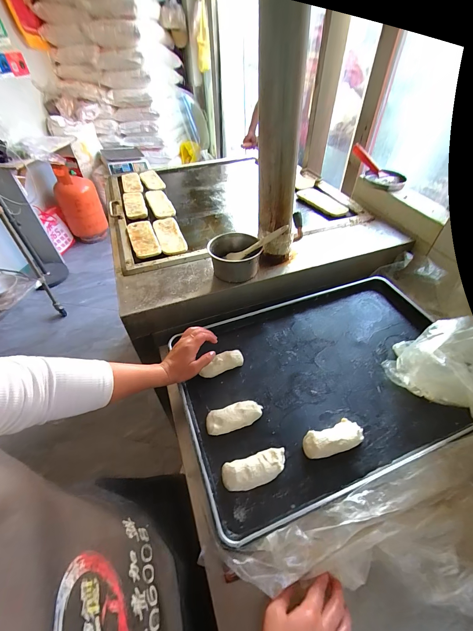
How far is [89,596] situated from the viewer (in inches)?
7.84

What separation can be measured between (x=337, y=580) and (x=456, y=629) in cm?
15.9

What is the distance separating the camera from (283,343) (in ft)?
2.08

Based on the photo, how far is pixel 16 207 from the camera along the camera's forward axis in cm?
167.1

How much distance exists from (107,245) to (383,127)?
1.95 meters

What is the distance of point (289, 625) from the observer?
32.0 cm

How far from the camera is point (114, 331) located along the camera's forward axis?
1.69 metres

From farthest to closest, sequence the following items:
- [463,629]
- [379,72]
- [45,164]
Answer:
[45,164] > [379,72] > [463,629]

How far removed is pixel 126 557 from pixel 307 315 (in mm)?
558

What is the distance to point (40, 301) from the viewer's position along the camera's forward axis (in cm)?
165.2

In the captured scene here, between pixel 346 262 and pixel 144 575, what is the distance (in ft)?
2.39

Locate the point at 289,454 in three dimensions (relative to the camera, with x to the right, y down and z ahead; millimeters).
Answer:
(91, 239, 471)

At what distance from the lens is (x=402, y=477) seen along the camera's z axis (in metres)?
0.42

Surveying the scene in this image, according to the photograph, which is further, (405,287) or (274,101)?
(405,287)

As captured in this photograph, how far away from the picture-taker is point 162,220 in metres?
0.87

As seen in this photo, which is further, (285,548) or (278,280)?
(278,280)

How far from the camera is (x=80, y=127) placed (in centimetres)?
179.0

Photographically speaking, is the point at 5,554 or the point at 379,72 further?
the point at 379,72

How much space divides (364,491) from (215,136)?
9.128 ft

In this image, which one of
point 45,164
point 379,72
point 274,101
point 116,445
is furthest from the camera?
point 45,164

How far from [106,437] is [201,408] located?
1.05 metres

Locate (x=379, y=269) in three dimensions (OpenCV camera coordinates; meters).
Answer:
(0.417, -0.135, 0.800)

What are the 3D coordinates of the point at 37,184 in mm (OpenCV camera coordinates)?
(-1312, -865, 1811)
